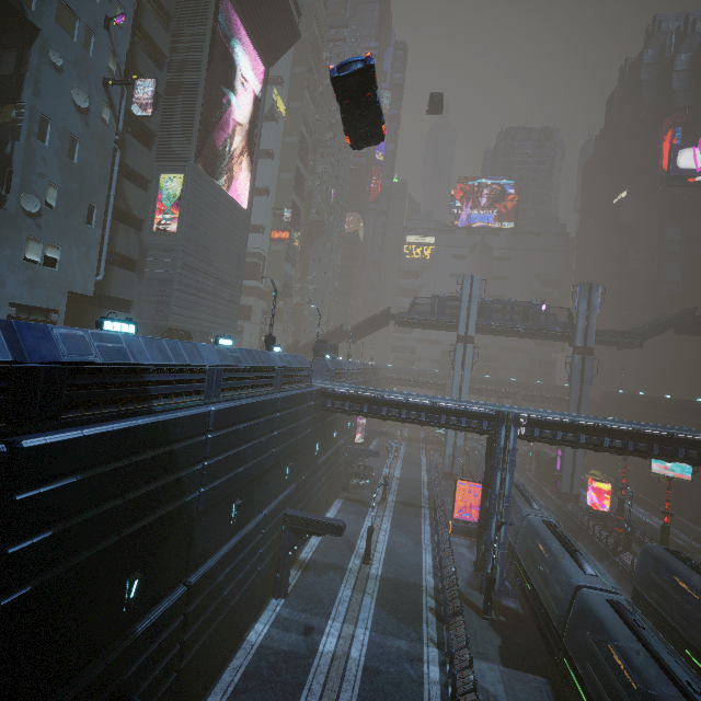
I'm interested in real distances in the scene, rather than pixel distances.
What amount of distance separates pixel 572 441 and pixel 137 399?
950 inches

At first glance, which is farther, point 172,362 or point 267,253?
point 267,253

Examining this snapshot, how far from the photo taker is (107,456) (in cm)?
812

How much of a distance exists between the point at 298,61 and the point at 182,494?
7120 centimetres

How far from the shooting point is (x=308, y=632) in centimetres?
1800

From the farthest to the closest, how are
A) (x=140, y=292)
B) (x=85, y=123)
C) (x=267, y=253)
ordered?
(x=267, y=253), (x=140, y=292), (x=85, y=123)

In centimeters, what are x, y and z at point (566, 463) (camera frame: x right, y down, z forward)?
(2656, 1392, 4303)

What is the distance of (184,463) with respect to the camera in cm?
1091

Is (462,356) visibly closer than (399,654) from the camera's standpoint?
No

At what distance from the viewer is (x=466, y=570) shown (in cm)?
2542

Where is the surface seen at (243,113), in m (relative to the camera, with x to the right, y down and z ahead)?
(-10.73, -23.83, 35.22)

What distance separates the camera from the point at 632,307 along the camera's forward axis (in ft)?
262

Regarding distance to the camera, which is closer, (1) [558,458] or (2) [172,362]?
(2) [172,362]

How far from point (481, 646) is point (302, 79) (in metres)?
74.1

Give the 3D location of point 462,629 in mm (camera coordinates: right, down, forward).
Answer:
(5916, 14688, 18469)

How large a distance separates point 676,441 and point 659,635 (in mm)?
10829

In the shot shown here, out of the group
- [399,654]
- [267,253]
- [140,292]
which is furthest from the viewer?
[267,253]

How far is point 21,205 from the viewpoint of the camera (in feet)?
55.2

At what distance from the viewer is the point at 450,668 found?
16.2 m

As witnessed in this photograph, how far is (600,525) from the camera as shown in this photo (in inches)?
1444

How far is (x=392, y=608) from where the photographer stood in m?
20.5

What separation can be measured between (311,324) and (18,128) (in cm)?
5779

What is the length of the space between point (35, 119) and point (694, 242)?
308 feet
